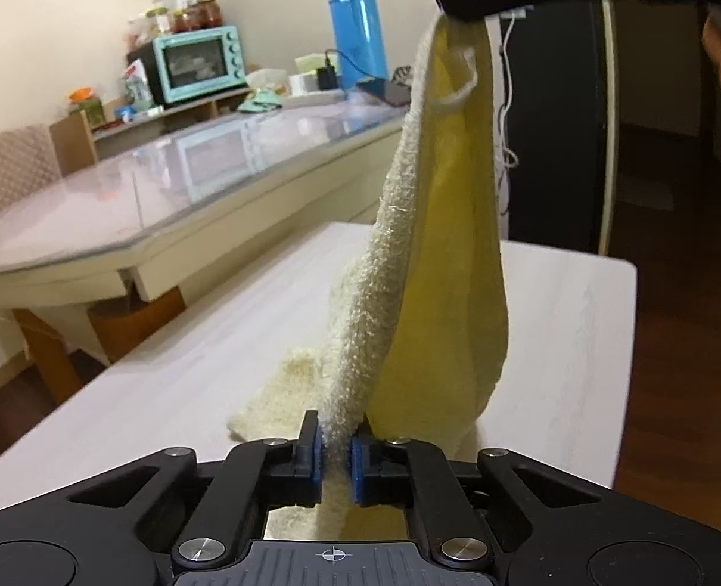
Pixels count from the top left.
* **range the white table near (564, 337) to the spot at pixel (640, 107):** 3495 millimeters.
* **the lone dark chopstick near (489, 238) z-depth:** Not visible.
